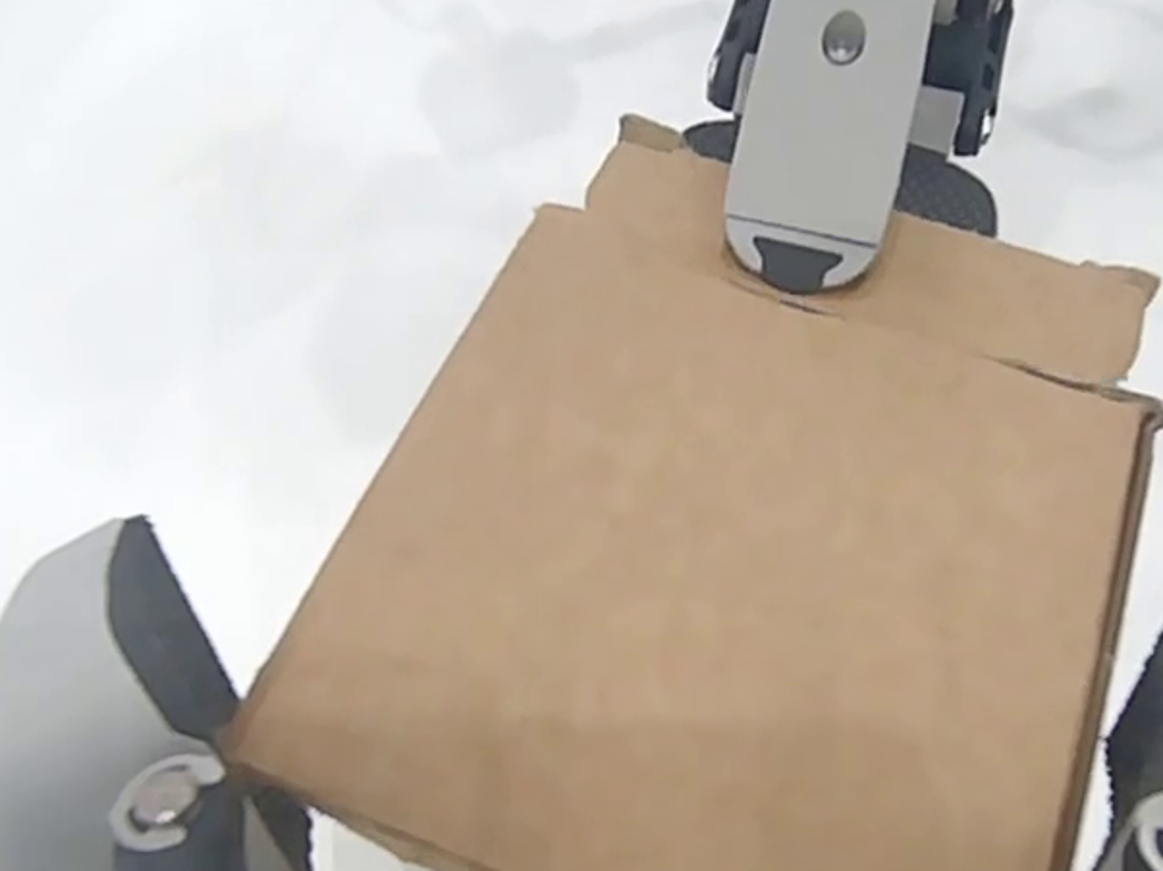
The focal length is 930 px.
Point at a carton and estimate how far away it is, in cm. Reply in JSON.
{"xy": [710, 613], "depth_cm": 9.7}
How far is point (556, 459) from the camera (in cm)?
10.5
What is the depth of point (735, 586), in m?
0.098
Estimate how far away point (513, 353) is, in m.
0.113
